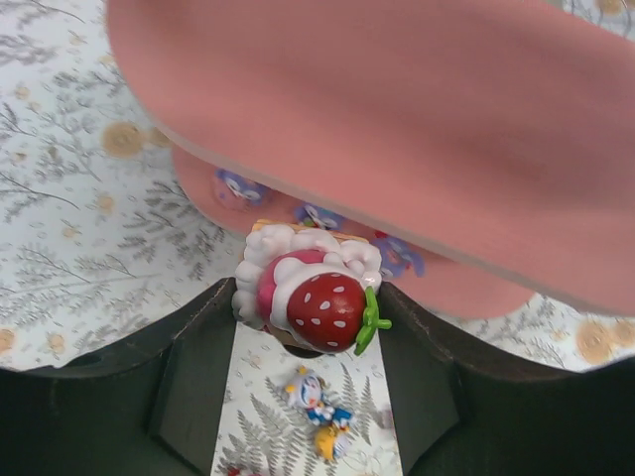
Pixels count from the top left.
**Question:** Tell me how far into the scene point x=85, y=145 sits, measured from the camera. [millimetres] Number only.
**Answer:** 375

**Question:** Tell me how far into the scene point x=541, y=178 sits, measured from the camera. [millimetres] Number only.
**Answer:** 215

**Question:** Tell me how far into the scene point x=591, y=108 sits, measured from the camera. [millimetres] Number only.
**Answer:** 230

**Question:** Tell me how far into the scene point x=190, y=116 sits, measured from the camera. [millimetres] Number only.
**Answer:** 192

**Question:** Tell me how far into the scene point x=113, y=103 sits, measured from the camera. [millimetres] Number only.
**Answer:** 388

**Question:** Tell me how far into the scene point x=375, y=145 sits, measured from the camera. [millimetres] Number only.
**Answer:** 204

